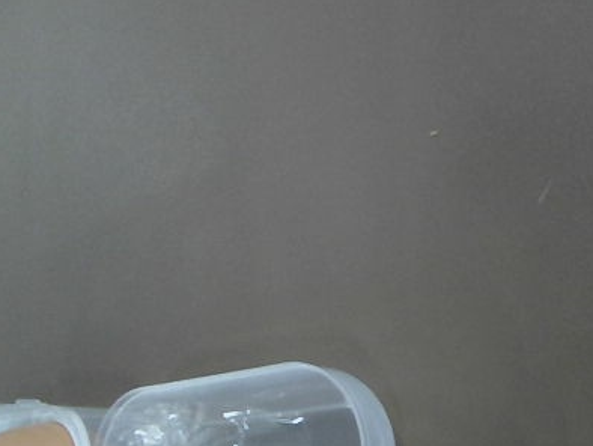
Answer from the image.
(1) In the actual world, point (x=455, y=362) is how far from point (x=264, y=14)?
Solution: 15.1 centimeters
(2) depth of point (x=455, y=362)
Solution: 18.6 centimeters
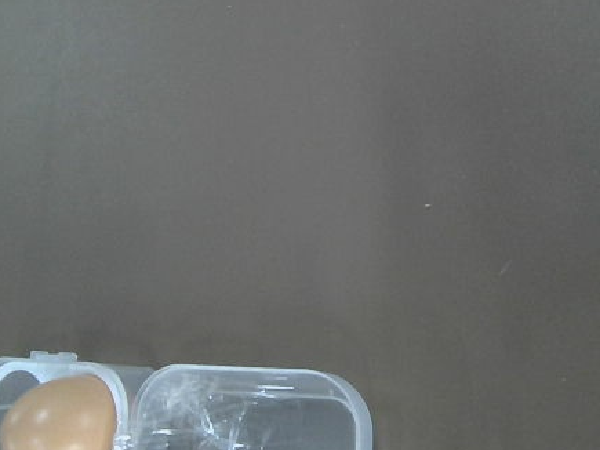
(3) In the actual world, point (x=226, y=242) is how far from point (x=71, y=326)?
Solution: 10.5 centimeters
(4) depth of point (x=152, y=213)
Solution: 32.9 centimeters
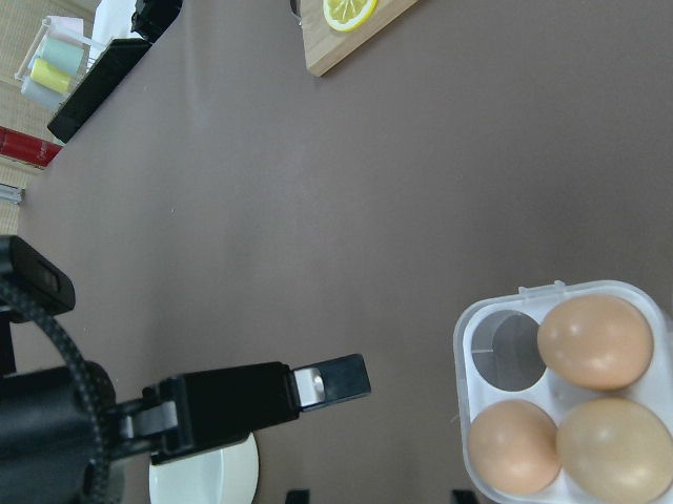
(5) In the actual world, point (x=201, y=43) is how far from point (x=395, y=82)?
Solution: 38.7 centimeters
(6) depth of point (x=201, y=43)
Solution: 66.2 centimeters
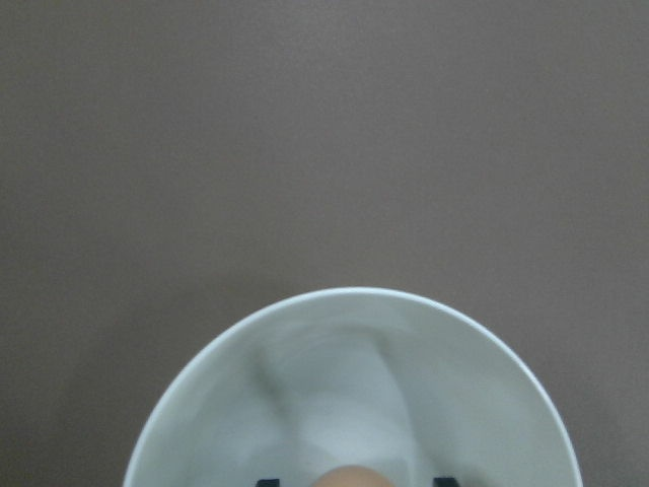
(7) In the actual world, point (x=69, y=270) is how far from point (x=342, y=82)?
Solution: 11.9 centimeters
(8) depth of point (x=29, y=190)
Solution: 15.6 centimeters
